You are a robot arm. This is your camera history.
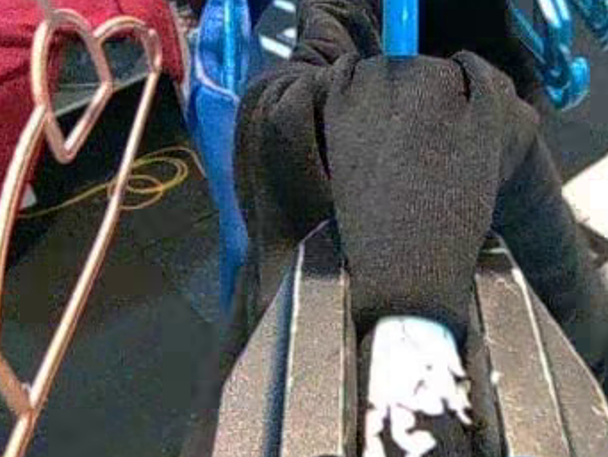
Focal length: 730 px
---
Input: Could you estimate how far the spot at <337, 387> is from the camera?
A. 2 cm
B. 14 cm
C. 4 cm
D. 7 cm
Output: D. 7 cm
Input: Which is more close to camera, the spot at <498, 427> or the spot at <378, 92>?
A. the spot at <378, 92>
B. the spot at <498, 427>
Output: B. the spot at <498, 427>
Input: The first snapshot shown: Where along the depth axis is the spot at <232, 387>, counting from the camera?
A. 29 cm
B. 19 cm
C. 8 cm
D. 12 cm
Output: C. 8 cm
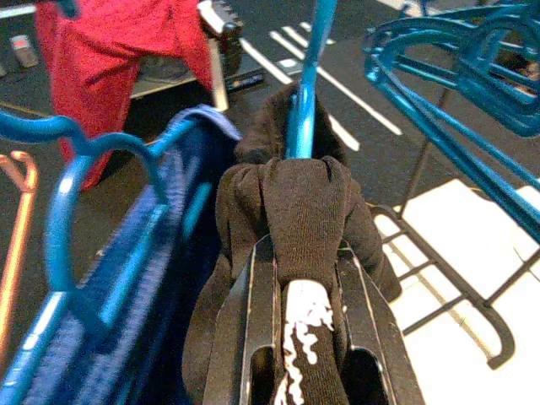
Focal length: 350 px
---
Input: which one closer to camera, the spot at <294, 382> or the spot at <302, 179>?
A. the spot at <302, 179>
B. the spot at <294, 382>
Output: B. the spot at <294, 382>
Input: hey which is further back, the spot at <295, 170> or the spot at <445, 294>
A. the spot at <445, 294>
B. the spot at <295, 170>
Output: A. the spot at <445, 294>
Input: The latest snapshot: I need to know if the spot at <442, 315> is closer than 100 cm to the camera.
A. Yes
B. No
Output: A. Yes
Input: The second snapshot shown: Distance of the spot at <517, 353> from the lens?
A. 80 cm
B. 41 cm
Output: A. 80 cm
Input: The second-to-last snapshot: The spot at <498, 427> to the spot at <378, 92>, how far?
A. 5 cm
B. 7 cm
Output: A. 5 cm
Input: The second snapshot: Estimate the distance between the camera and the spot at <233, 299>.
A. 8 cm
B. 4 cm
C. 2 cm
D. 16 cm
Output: A. 8 cm
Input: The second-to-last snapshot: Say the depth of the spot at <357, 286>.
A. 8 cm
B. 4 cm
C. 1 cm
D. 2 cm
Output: A. 8 cm
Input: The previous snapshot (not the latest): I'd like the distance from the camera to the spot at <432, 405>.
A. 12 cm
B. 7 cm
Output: B. 7 cm
